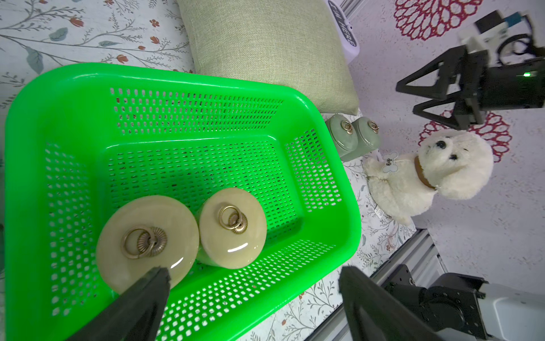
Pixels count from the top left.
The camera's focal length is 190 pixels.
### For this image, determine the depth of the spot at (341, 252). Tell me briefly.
About 26.7 centimeters.

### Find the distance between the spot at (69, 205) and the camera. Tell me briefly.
Roughly 17.3 centimeters.

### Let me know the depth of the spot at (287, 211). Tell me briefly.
35.5 centimeters, roughly.

